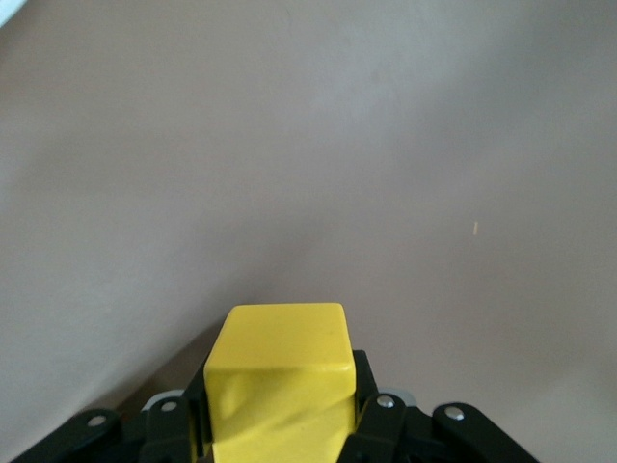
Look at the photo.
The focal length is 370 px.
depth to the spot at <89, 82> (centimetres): 38.5
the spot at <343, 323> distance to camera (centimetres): 14.7
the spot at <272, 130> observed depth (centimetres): 39.8
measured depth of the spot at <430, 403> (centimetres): 45.2
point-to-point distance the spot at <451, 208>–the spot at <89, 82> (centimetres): 41.0
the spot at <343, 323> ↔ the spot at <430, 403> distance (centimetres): 37.5
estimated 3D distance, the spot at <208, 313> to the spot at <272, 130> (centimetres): 21.8
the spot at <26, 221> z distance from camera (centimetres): 40.5
